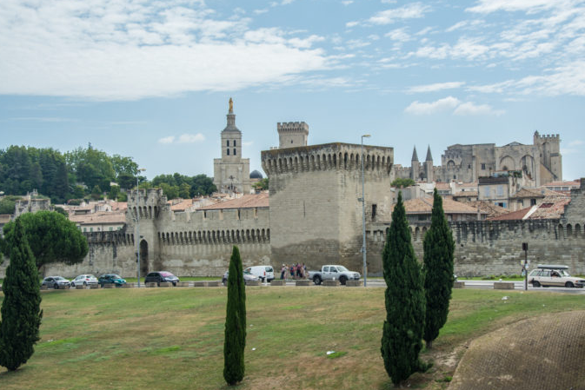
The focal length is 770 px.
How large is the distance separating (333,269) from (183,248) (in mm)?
25975

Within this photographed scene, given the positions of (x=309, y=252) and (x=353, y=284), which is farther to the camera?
(x=309, y=252)

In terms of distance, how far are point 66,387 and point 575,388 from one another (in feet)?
61.6

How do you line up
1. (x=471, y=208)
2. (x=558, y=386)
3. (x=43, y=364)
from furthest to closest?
(x=471, y=208), (x=43, y=364), (x=558, y=386)

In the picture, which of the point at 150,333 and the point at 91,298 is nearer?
the point at 150,333

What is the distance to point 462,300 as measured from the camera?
3349cm

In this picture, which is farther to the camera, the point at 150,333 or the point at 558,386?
the point at 150,333

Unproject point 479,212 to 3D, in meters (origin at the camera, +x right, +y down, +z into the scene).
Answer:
(16.75, 1.56, 68.97)

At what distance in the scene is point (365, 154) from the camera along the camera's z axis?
58.0 metres

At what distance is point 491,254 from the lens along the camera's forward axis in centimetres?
5469

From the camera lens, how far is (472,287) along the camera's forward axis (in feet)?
130

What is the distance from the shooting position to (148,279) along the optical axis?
60.1 m

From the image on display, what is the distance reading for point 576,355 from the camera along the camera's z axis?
23103mm

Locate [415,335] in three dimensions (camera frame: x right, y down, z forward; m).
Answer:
(3.86, 4.41, 24.09)

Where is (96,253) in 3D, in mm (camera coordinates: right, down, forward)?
(-20362, 6038, 79729)

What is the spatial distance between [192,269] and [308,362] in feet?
145

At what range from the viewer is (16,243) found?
116 ft

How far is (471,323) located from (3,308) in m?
19.8

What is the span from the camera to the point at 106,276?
64677 millimetres

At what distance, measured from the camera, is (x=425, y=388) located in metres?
23.5

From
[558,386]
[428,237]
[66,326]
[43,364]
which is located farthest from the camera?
[66,326]

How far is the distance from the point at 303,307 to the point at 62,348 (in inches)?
461

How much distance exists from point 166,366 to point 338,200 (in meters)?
27.6
